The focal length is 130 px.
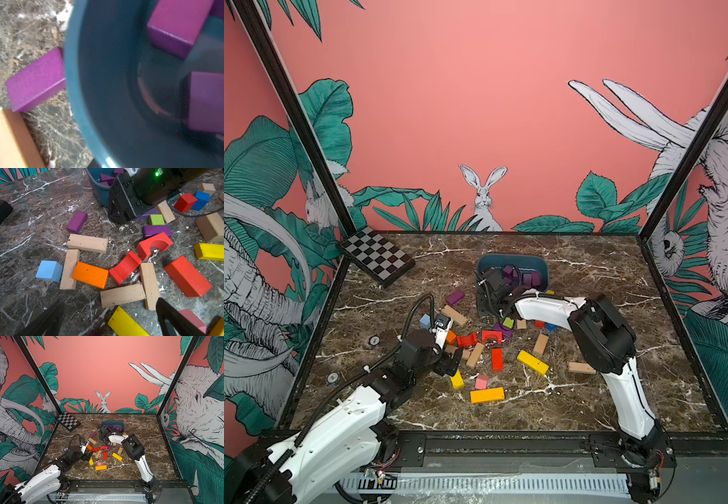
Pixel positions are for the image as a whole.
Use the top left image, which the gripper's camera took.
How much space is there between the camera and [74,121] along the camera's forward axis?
0.124 meters

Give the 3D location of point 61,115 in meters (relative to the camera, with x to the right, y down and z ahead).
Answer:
(-0.043, 0.025, 0.130)

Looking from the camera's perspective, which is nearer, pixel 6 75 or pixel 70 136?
pixel 70 136

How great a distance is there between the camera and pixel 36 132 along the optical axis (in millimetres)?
139

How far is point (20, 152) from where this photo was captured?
125 millimetres

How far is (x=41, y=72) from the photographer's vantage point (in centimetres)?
12.4

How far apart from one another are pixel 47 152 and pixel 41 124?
0.077 ft

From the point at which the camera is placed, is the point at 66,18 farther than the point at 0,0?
No

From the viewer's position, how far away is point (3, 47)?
16.7cm

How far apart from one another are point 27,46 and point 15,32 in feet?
0.078

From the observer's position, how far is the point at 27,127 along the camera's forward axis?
0.473 ft

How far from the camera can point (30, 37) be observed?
0.154m

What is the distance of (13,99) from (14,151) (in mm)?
39

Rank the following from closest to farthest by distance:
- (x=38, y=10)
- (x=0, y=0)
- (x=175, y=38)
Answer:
(x=175, y=38) < (x=38, y=10) < (x=0, y=0)

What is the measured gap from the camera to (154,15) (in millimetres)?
78

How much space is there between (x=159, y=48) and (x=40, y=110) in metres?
0.119

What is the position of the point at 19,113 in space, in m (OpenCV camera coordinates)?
(-0.084, 0.025, 0.146)
